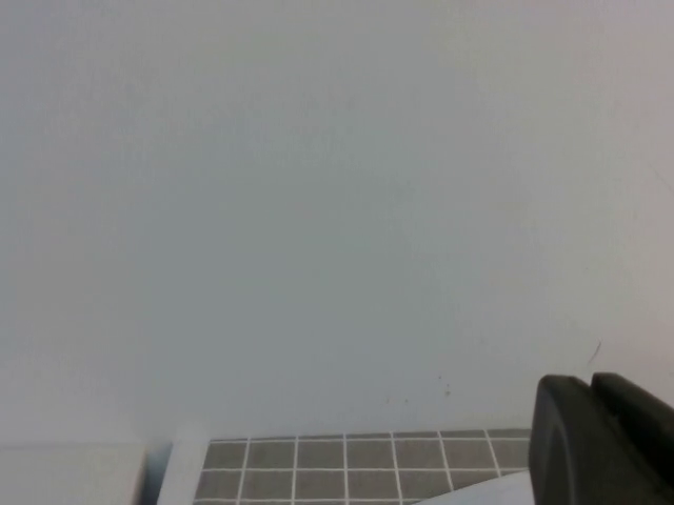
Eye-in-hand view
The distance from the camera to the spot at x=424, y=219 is 0.56 m.
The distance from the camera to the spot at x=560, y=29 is 0.49 m.
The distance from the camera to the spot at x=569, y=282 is 0.61 m.
